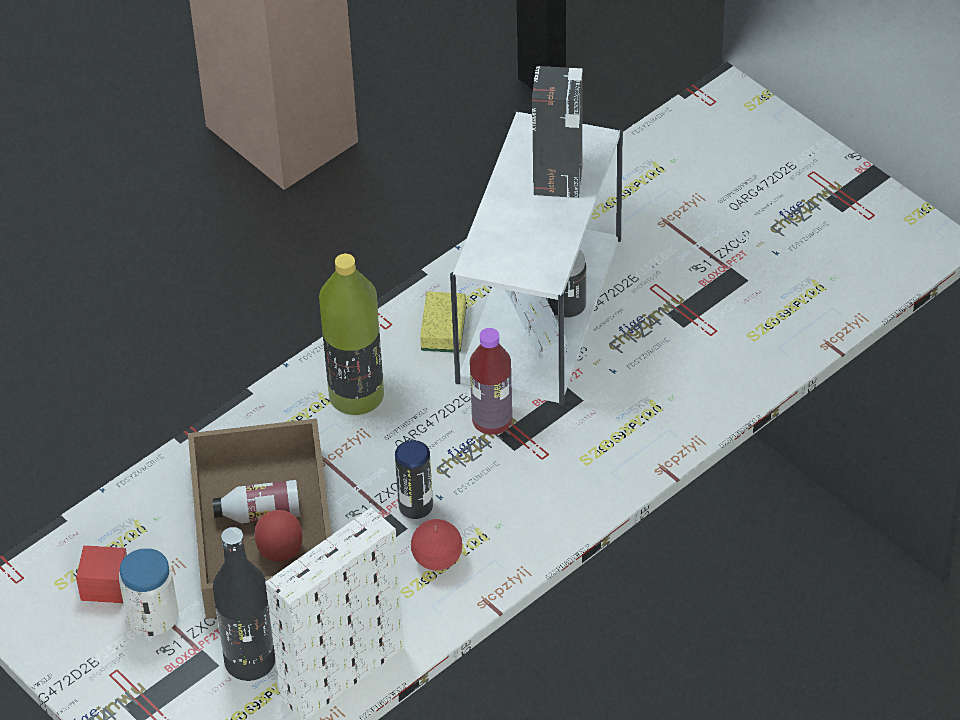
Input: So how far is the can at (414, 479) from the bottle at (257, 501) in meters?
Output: 0.24
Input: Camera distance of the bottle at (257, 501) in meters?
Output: 4.60
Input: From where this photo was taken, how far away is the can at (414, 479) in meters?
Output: 4.56
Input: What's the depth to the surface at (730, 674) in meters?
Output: 5.55
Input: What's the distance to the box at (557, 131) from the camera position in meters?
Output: 4.62
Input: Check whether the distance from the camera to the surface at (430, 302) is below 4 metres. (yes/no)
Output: No.
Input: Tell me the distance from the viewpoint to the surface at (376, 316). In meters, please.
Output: 4.65
